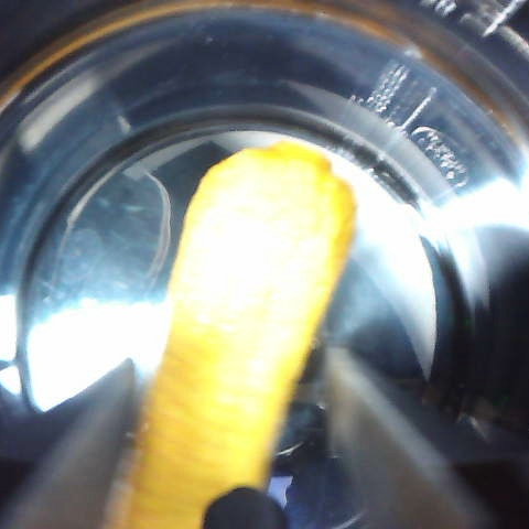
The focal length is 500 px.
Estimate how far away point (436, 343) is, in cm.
14.6
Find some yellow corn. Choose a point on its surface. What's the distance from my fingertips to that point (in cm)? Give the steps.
Where the fingertips would meet: at (236, 358), depth ≈ 13.4 cm
Yellow corn: at (250, 332), depth ≈ 10.1 cm
Forward = object depth - fingertip depth = 10.1 - 13.4 = -3.3 cm
Right of the fingertips ≈ 0.3 cm
Down from the fingertips ≈ -1.2 cm
Distance = √(forward² + right² + down²) = √((-3.3)² + 0.3² + (-1.2)²) = 3.5 cm
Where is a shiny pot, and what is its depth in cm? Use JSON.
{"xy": [493, 220], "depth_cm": 13.4}
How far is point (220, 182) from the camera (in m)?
0.10
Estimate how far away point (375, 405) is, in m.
0.11
